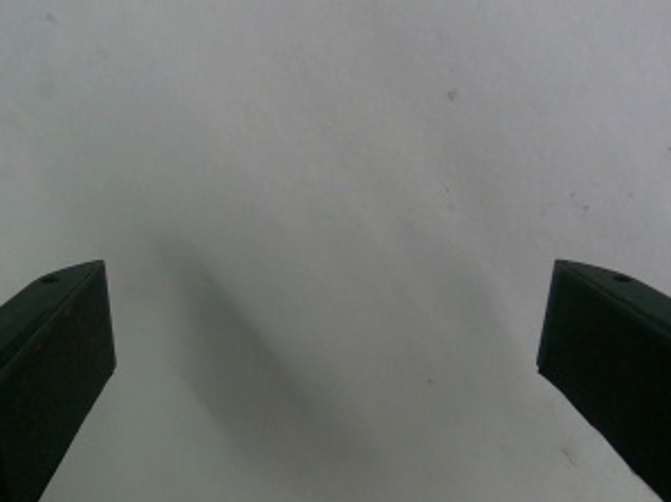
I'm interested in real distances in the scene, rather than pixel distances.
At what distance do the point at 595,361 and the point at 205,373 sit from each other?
0.085 m

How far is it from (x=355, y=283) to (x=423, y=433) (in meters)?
0.042

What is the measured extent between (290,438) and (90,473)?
0.173ft

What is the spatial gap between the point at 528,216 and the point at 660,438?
63 mm

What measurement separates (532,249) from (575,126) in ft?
0.104

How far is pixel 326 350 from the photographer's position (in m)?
0.123

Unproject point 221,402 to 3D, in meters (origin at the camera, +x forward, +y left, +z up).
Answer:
(0.121, 0.029, -0.039)

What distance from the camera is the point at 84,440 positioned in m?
0.118

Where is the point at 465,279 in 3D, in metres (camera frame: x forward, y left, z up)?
(0.125, -0.032, -0.007)

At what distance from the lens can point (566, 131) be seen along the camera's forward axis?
0.126 metres

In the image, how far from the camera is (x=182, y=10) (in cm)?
11.6

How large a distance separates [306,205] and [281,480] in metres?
0.071

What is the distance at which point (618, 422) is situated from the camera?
82mm

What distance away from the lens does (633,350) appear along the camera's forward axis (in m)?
0.077

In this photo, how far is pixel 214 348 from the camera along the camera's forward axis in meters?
0.120

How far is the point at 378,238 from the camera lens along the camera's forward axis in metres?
0.123

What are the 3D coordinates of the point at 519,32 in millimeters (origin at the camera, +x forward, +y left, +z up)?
(124, -44, 53)

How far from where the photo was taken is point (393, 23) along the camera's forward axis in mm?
121
